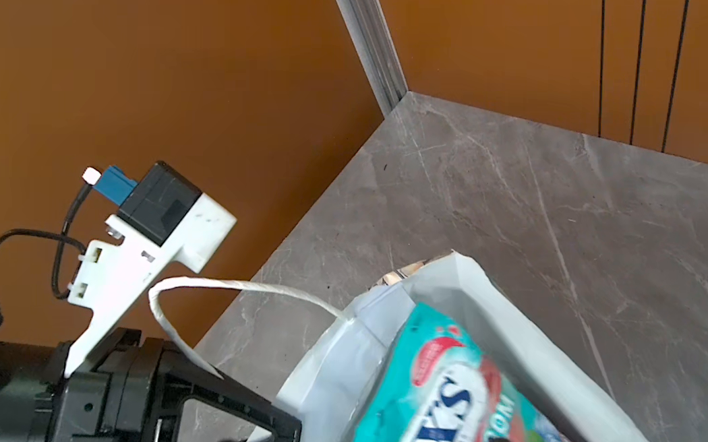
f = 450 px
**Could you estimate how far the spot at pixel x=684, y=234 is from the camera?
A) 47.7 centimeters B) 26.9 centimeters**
A

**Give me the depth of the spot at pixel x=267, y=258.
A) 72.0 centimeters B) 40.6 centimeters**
A

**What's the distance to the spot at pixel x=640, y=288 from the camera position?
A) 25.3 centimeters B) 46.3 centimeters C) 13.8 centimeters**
B

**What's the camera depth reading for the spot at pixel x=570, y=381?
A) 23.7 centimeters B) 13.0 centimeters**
A

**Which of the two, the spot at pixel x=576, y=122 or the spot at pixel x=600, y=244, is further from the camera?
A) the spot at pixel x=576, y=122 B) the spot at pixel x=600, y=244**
A

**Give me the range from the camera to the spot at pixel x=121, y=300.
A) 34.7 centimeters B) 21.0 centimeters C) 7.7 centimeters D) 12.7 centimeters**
B

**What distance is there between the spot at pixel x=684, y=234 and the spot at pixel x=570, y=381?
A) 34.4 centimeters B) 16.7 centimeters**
A

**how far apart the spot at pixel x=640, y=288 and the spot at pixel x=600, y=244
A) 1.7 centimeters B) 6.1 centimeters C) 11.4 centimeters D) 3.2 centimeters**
B

